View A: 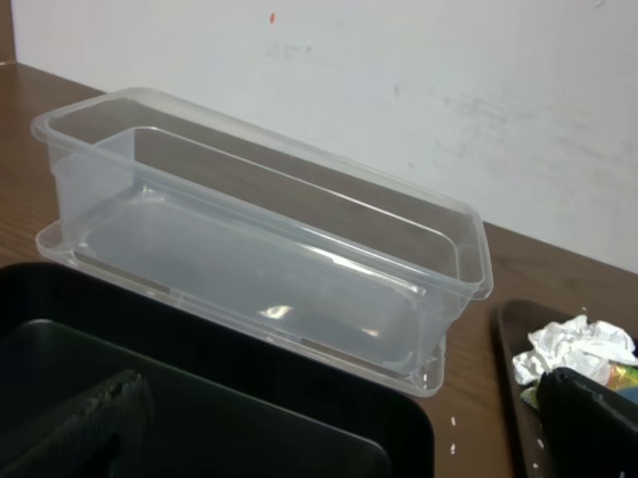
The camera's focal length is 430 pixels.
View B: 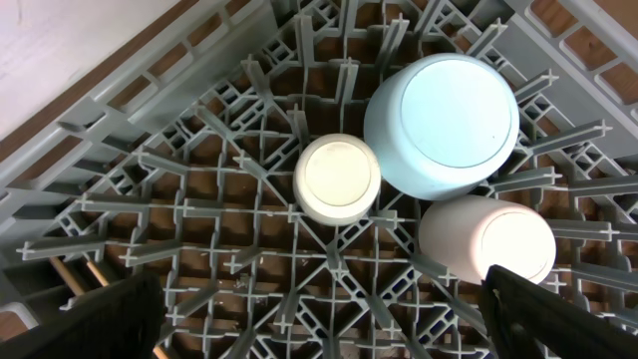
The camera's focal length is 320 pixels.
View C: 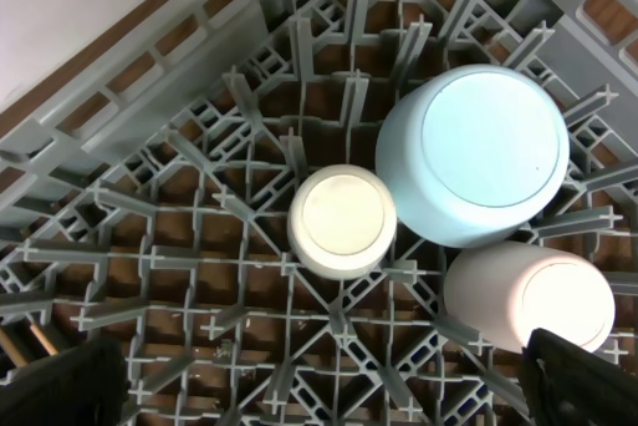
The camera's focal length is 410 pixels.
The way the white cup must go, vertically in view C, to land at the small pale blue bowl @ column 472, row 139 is up.
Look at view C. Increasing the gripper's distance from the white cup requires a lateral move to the left.
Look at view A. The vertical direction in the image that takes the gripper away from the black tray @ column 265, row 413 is up.
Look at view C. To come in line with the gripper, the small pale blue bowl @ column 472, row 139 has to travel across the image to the left.
